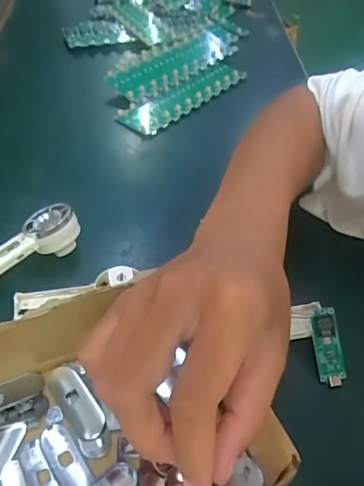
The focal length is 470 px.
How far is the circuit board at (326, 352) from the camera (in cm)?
32.7
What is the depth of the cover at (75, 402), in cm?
29.3
